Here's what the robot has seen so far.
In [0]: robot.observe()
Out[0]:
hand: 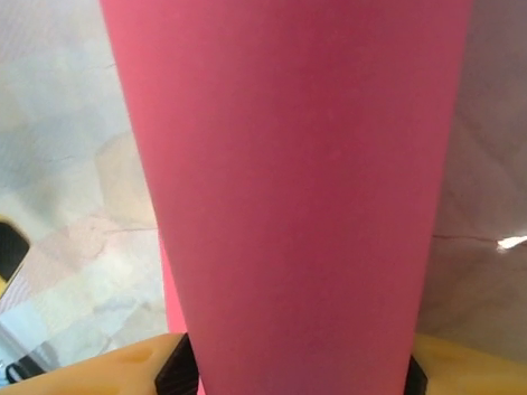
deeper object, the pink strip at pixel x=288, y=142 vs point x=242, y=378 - point x=242, y=378
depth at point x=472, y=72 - 6 cm
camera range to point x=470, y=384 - 7 cm
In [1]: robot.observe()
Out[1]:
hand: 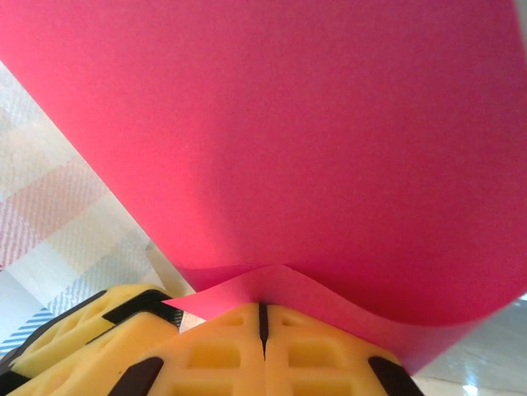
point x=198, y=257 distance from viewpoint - 9 cm
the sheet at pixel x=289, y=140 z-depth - 5 cm
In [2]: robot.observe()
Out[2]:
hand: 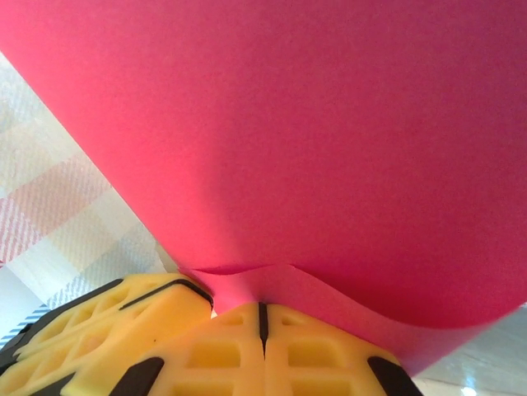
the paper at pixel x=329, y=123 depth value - 5 cm
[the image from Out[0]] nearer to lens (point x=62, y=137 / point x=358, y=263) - point x=358, y=263
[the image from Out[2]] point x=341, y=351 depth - 6 cm
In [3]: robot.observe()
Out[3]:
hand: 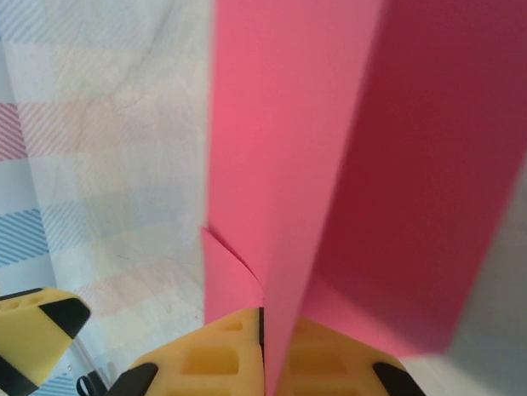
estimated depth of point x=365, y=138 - 8 cm
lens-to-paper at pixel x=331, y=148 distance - 8 cm
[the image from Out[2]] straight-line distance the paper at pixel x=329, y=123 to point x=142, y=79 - 4 cm
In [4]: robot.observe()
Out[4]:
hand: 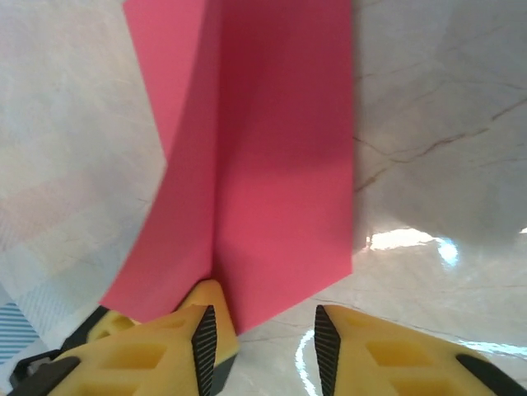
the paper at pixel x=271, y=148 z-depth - 12 cm
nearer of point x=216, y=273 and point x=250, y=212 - point x=250, y=212
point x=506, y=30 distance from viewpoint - 7 cm
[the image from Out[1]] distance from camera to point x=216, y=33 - 5 cm
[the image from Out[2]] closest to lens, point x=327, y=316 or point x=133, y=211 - point x=327, y=316
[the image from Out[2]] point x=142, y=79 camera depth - 6 cm
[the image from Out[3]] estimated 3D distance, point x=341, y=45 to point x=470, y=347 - 8 cm
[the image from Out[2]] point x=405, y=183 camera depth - 5 cm
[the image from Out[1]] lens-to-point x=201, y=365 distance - 7 cm
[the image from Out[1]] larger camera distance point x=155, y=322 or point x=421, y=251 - point x=155, y=322
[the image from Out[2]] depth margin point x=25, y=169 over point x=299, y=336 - 7 cm
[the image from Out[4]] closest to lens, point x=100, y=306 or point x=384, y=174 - point x=384, y=174
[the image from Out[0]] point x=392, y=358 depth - 7 cm
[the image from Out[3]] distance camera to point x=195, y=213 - 16 cm
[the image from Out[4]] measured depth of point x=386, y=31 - 8 cm
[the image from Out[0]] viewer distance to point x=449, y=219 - 8 cm
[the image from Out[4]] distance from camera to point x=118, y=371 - 6 cm
